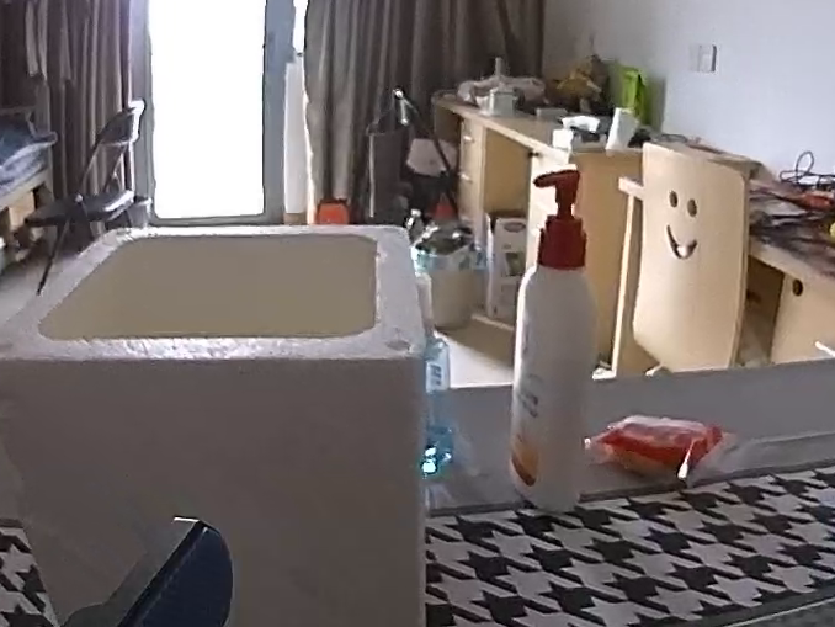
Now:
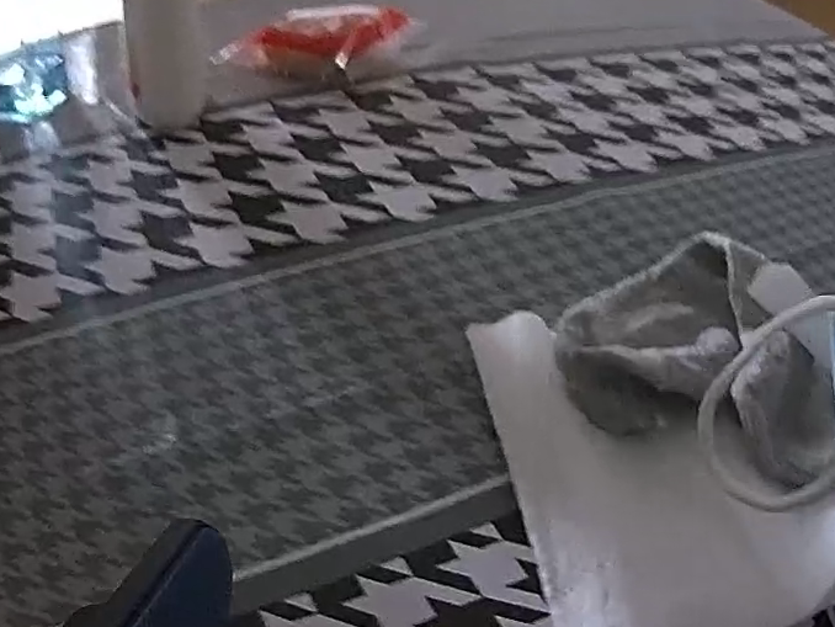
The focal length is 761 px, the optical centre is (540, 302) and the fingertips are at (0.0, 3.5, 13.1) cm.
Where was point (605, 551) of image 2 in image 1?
out of view
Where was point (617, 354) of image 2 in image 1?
out of view
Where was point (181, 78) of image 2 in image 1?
[570, 479]
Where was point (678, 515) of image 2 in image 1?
out of view
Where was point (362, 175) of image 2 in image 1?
[707, 568]
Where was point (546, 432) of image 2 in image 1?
out of view
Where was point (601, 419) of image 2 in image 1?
out of view
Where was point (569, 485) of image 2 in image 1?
out of view
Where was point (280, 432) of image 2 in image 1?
out of view
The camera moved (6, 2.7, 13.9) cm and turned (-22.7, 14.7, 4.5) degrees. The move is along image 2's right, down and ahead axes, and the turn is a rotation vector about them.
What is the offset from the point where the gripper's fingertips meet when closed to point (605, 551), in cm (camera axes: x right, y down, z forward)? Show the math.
Same point in image 1: out of view, so can't triangulate
Depth ≈ 17.3 cm
Right of the camera ≈ 1.5 cm
Down from the camera ≈ 5.9 cm
Offset = (right, down, depth) − fingertips = (1.5, 5.9, 17.3) − (0.0, 3.5, 13.1) = (1.5, 2.4, 4.2) cm
Between the fingers? no
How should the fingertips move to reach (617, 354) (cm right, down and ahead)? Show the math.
Same point in image 1: out of view, so can't triangulate
Depth ≈ 20.7 cm
Right of the camera = (x − centre x) × depth / focal length = (617 − 540) × 20.7 / 761 = 2.1 cm
Down from the camera = (y − centre y) × depth / focal length = (354 − 302) × 20.7 / 761 = 1.4 cm
Offset = (right, down, depth) − fingertips = (2.1, 1.4, 20.7) − (0.0, 3.5, 13.1) = (2.1, -2.1, 7.6) cm
Between the fingers? no
